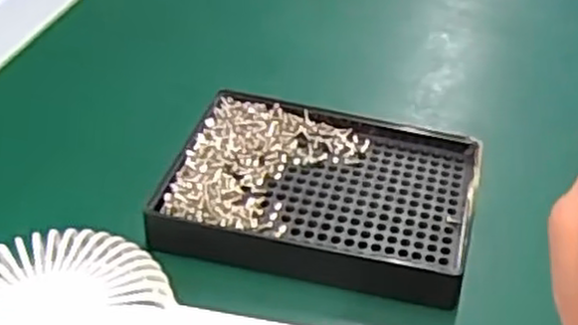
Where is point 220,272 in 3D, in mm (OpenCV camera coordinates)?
(-28, 47, 330)

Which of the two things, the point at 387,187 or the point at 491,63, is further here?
the point at 491,63

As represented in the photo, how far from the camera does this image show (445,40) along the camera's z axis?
45.9 cm

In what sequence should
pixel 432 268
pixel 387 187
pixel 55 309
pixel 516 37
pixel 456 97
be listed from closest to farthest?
pixel 55 309
pixel 432 268
pixel 387 187
pixel 456 97
pixel 516 37

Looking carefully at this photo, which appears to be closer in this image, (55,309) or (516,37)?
(55,309)

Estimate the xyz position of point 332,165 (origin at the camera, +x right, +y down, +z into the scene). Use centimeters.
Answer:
(2.2, 0.1, 35.6)

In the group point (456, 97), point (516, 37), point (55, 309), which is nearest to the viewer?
point (55, 309)

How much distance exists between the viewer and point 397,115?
412 mm

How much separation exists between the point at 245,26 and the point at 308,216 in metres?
0.189

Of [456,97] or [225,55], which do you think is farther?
[225,55]

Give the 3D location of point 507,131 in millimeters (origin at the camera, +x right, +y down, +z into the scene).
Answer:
(123, -17, 395)

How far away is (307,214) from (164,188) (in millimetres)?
63

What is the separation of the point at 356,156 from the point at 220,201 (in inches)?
2.76

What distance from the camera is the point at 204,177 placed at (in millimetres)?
341

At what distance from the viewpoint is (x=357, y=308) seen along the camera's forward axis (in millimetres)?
317

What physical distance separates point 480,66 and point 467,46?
0.077ft

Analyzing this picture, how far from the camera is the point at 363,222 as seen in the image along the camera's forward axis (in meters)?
0.331

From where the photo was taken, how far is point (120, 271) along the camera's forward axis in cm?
28.2

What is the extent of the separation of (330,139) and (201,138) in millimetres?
62

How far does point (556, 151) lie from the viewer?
0.383 m

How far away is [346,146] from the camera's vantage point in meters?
0.363

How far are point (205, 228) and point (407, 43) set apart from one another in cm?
20.2

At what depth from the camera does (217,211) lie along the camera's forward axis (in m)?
0.331
